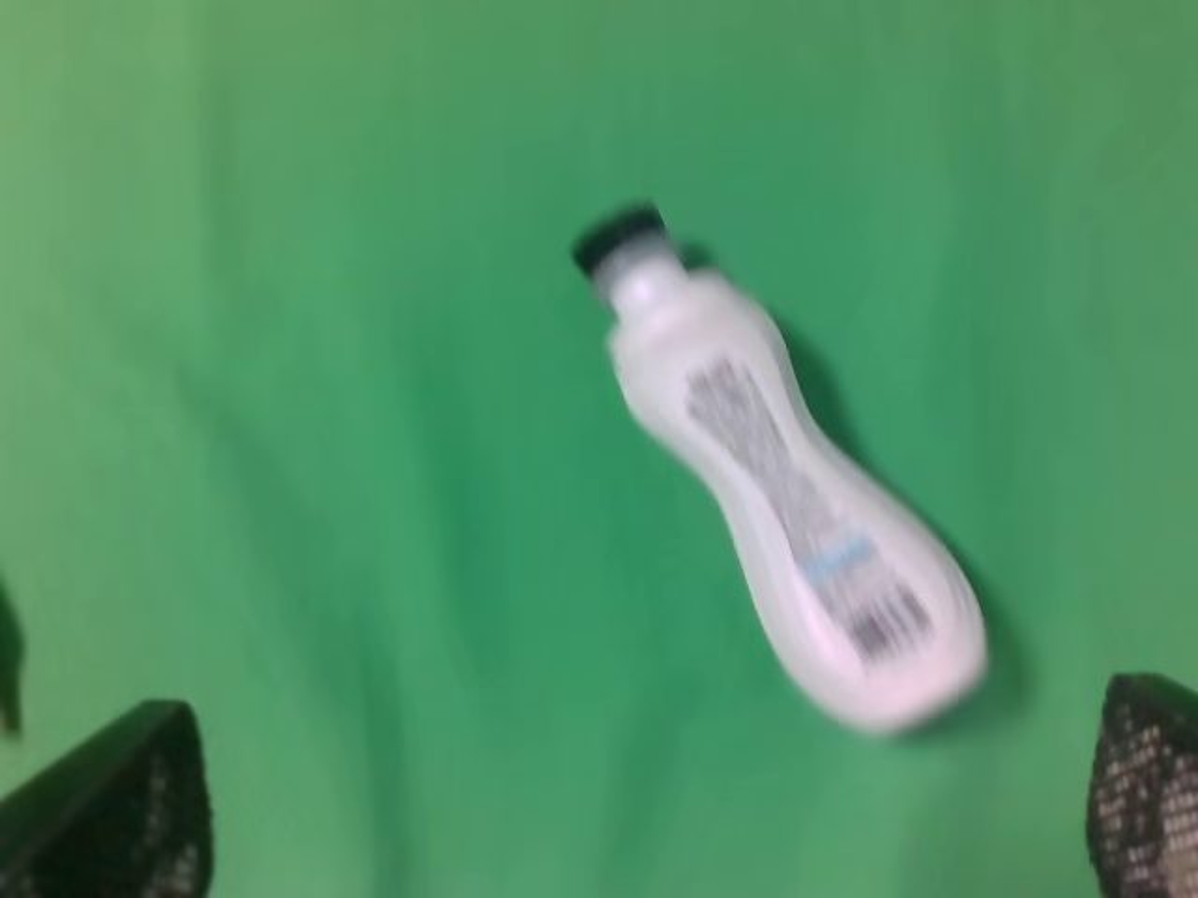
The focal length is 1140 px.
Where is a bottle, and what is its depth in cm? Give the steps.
Position in the image: (867, 607)
Endpoints: (607, 221), (935, 713)
Apparent span = sqrt((935 - 607)^2 + (713 - 221)^2) = 591 px
Real span ≈ 15.2 cm
Depth = focal length * real span / apparent span = 1140 * 15.2 / 591 = 29.3 cm
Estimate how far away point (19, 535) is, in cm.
33.6
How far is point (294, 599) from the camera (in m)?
0.325
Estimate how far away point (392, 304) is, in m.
0.333
